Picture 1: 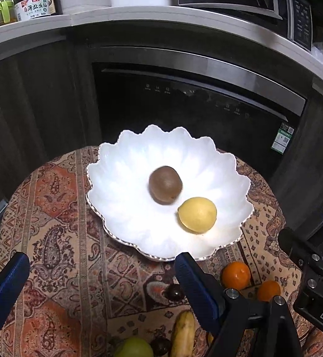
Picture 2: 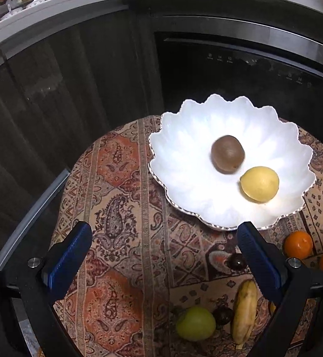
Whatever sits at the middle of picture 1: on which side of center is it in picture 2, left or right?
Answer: right
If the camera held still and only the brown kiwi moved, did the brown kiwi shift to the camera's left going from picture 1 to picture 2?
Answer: no
